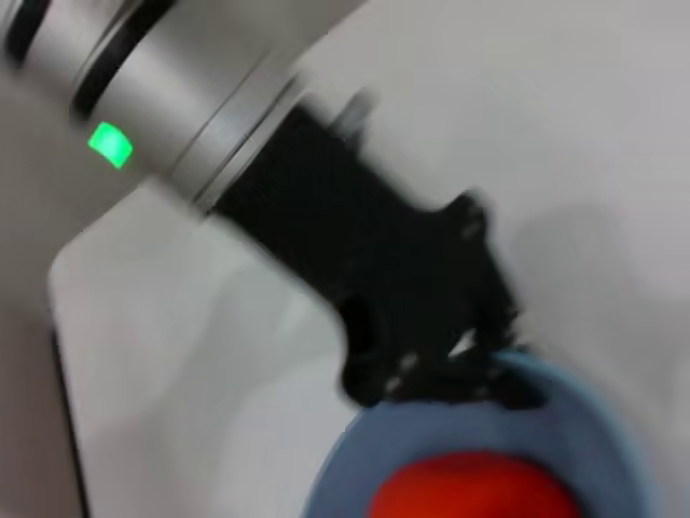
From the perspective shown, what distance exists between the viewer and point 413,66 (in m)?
0.576

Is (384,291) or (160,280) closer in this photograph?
(384,291)

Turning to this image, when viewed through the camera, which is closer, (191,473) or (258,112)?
(258,112)

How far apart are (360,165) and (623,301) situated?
0.185 m

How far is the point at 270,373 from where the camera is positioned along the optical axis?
1.428 ft

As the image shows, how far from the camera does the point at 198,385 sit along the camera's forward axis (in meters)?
0.462

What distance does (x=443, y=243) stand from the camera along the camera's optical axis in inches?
9.67

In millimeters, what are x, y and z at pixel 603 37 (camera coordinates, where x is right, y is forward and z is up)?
(182, 479, 162)

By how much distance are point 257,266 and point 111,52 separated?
0.992 feet

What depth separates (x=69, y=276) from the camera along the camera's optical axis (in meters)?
0.642

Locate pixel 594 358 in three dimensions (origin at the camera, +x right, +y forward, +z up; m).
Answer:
(0.123, 0.334, -0.050)

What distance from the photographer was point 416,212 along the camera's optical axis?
9.62 inches

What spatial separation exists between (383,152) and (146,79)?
0.316 meters

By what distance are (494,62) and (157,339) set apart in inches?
13.58

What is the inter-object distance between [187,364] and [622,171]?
1.063ft

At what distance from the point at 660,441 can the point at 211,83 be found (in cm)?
24.5

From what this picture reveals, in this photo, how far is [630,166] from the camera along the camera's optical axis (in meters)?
0.397

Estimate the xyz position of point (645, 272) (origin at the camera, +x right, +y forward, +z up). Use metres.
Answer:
(0.156, 0.350, -0.006)

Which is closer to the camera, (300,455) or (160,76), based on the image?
(160,76)

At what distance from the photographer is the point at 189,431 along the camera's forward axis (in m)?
0.441

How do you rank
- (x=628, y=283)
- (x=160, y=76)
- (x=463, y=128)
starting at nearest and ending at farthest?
(x=160, y=76) < (x=628, y=283) < (x=463, y=128)

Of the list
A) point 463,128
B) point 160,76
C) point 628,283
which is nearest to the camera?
point 160,76

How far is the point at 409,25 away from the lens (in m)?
0.620
